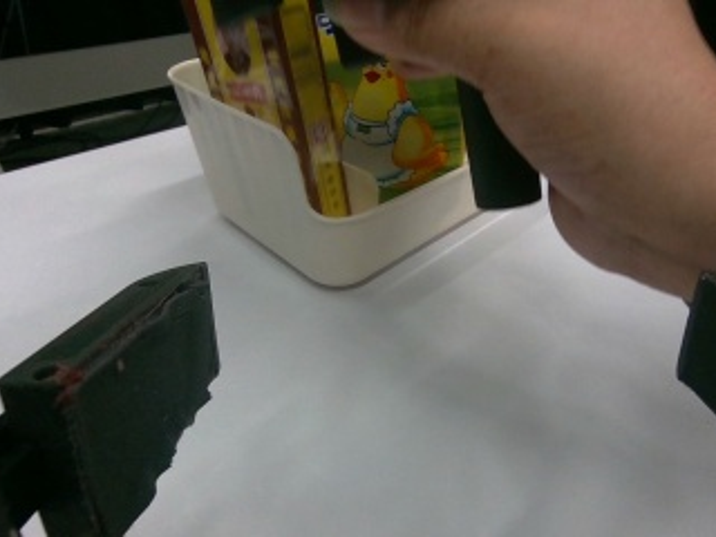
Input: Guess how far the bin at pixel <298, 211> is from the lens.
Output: 9.3 inches
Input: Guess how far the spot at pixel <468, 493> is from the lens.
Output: 6.9 inches
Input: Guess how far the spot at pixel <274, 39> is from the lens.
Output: 7.7 inches
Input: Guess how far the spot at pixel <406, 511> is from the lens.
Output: 6.8 inches
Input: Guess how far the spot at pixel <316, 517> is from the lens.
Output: 6.8 inches
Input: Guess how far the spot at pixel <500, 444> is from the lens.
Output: 7.5 inches
